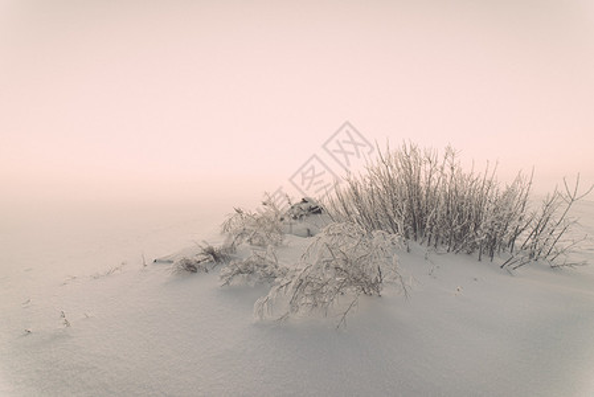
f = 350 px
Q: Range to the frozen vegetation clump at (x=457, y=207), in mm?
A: 3285 mm.
